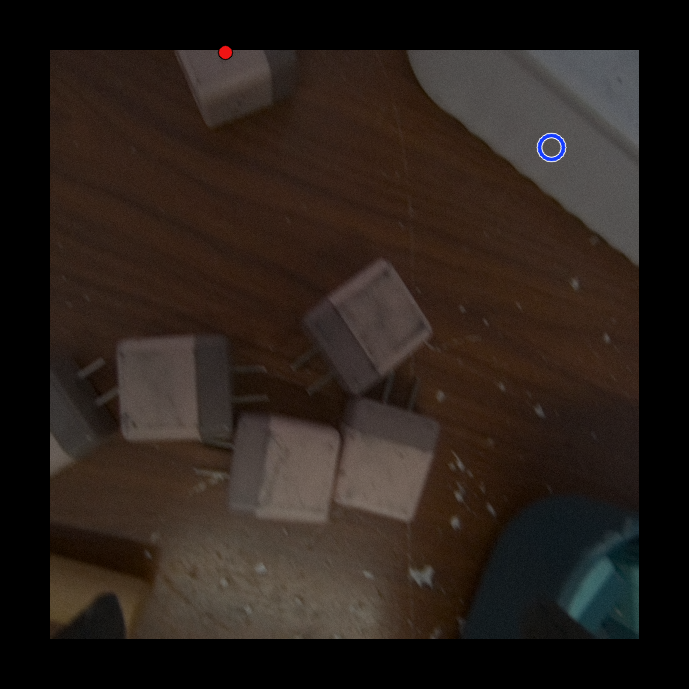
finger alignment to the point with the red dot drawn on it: left 0.036 metres, then up 0.119 metres
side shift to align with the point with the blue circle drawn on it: right 0.100 metres
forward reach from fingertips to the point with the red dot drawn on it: 0.133 metres
